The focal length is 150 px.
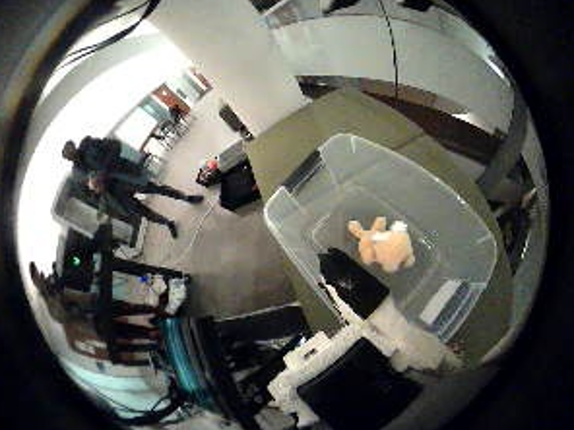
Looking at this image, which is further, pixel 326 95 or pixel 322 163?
pixel 326 95

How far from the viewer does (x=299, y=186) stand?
1.198 feet

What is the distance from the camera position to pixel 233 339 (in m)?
0.51

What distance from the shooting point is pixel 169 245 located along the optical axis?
1.65 m

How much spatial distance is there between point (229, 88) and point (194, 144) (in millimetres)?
2836

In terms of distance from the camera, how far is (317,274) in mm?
271

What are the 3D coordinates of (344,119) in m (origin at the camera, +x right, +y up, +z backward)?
(0.281, 0.462, -0.588)

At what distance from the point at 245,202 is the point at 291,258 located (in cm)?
111.1

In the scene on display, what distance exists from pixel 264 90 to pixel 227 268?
56.28 inches

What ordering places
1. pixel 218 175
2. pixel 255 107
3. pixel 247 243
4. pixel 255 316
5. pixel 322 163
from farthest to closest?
pixel 218 175 → pixel 247 243 → pixel 255 107 → pixel 255 316 → pixel 322 163

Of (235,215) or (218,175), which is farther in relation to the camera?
(218,175)

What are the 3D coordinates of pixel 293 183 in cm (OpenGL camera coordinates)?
(1.7, 7.9, -34.9)

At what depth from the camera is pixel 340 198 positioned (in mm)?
457

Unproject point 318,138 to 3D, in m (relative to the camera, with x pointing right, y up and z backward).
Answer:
(0.149, 0.350, -0.604)

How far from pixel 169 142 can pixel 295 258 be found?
638.4cm

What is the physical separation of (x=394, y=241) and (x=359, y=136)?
18.73 inches

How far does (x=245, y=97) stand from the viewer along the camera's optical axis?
0.80m

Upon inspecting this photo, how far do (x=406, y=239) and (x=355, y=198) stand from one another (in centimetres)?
21.9

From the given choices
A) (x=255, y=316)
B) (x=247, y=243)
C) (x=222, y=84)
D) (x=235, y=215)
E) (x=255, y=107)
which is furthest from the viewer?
(x=235, y=215)

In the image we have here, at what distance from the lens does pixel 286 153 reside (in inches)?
25.60

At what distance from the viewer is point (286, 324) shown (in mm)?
483

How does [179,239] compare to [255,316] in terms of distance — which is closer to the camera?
[255,316]

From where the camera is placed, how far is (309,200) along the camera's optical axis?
0.41m
